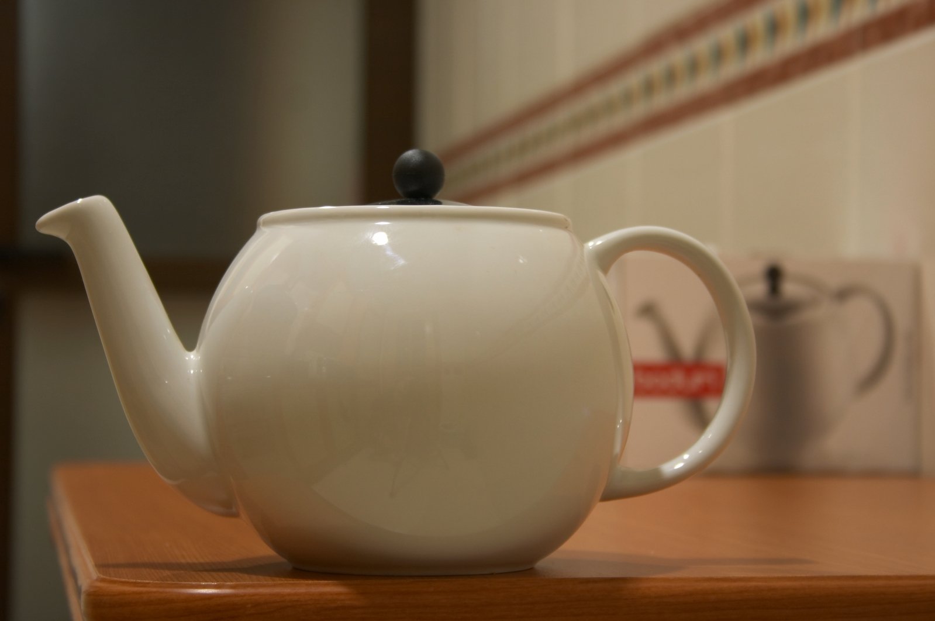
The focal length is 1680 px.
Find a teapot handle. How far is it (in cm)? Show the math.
Pixel: (733, 340)
Edges: (683, 234), (692, 473)
Apparent size = sqrt((692 - 683)^2 + (473 - 234)^2) = 239 px
Physical size ≈ 8.6 cm
Distance = focal length * physical size / apparent size = 1680 * 8.6 / 239 = 60.5 cm
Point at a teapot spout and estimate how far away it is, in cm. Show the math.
Pixel: (142, 351)
Edges: (78, 202), (212, 511)
Apparent size = sqrt((212 - 78)^2 + (511 - 202)^2) = 337 px
Physical size ≈ 11.9 cm
Distance = focal length * physical size / apparent size = 1680 * 11.9 / 337 = 59.3 cm
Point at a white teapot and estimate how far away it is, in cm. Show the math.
Pixel: (396, 380)
Edges: (109, 357), (749, 396)
Apparent size = sqrt((749 - 109)^2 + (396 - 357)^2) = 641 px
Physical size ≈ 21.3 cm
Distance = focal length * physical size / apparent size = 1680 * 21.3 / 641 = 55.8 cm
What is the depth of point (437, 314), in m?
0.546
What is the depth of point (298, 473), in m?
0.555
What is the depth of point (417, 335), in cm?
54.4
